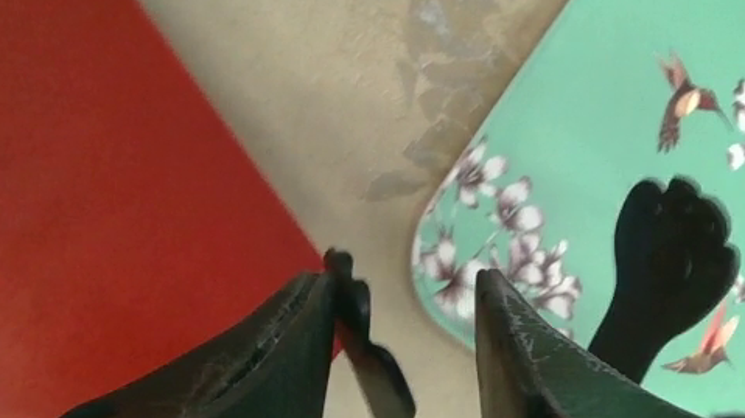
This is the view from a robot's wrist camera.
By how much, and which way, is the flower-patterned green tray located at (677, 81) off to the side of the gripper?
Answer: Right 15.8 centimetres.
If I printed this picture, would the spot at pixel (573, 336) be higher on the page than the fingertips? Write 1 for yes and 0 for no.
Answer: 0.
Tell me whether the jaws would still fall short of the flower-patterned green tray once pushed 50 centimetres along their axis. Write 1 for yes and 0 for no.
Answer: 0
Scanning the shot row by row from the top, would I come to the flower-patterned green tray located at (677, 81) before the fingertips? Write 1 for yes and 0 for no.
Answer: 1.
